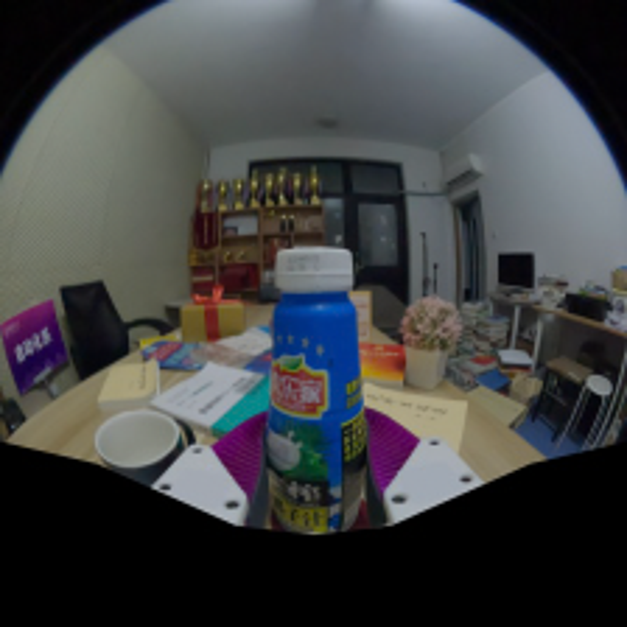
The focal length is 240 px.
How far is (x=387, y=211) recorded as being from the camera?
342.7 cm

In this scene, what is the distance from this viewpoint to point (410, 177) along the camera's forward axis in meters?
3.274

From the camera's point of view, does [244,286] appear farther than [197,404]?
Yes

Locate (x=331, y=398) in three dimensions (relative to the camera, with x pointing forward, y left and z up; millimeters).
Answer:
(95, -7, -35)

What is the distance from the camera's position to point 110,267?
147.0 centimetres

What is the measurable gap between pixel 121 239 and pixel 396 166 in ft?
12.745

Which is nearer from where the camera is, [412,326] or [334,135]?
[412,326]

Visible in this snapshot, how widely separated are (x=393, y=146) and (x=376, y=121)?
0.761 meters

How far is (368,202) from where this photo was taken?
11.142ft

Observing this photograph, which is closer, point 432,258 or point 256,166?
point 256,166

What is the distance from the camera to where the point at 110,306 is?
122.4cm

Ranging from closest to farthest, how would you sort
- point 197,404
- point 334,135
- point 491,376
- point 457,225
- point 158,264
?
point 197,404, point 491,376, point 158,264, point 334,135, point 457,225

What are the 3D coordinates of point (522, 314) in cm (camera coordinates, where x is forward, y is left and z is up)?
(192.1, -225.2, -3.0)

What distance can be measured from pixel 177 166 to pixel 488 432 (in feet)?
11.378

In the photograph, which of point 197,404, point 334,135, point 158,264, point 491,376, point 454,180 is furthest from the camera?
point 334,135

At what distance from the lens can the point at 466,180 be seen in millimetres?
2616

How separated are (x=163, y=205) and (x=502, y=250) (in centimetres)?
398.1

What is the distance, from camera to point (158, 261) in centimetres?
225.7

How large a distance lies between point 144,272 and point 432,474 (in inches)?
104.99

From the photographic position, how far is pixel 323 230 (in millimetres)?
3149

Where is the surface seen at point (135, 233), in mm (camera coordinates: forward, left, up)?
(1781, 1725, 754)

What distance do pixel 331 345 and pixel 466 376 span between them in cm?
182.9

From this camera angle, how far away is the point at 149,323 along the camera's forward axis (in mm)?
1360
